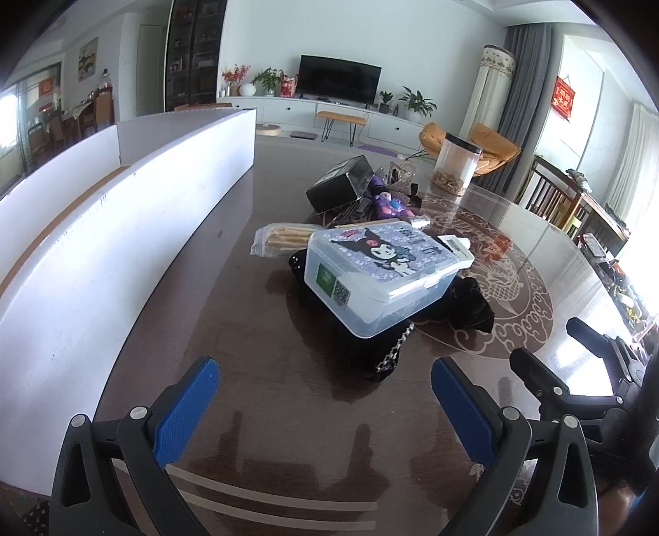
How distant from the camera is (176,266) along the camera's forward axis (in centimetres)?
20.7

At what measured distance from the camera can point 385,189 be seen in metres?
0.333

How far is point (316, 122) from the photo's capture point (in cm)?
238.4

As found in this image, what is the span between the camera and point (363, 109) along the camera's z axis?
2.234 metres

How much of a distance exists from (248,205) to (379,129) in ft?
8.930

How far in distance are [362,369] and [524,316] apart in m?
0.236

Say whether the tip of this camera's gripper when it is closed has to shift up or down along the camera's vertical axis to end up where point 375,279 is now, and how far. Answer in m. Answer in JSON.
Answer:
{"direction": "up", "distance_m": 0.039}

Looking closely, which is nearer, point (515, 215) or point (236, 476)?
point (236, 476)

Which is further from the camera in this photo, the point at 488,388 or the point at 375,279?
the point at 488,388

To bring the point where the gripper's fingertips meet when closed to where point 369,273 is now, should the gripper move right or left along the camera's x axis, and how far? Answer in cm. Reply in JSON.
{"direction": "right", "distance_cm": 2.3}

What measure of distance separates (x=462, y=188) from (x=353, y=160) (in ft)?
0.931

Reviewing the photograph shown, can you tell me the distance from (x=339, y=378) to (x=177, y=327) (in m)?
0.124

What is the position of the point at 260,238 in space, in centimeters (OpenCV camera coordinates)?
(-5.4, -4.4, 21.5)

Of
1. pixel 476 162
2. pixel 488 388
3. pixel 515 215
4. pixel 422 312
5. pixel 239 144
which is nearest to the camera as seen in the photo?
pixel 488 388

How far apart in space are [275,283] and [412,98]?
2.961 meters

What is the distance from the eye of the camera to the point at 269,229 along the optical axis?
213 mm

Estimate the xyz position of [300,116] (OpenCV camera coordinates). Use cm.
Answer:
(-25.4, -190.9, 234.7)

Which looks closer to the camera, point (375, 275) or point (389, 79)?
point (375, 275)

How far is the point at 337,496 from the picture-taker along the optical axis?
10.9 cm

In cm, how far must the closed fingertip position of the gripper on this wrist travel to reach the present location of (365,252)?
5.9

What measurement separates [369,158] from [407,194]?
8.55 inches

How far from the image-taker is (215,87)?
218.0cm

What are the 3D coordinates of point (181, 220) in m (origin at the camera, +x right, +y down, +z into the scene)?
(-0.134, -0.065, 0.209)

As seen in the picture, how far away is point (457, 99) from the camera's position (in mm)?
2003

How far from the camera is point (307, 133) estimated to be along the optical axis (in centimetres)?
243.7

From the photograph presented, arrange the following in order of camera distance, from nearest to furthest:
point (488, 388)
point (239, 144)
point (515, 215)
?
point (488, 388) < point (239, 144) < point (515, 215)

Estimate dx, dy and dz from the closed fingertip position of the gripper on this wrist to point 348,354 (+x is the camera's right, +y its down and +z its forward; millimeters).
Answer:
(17, 7, 29)
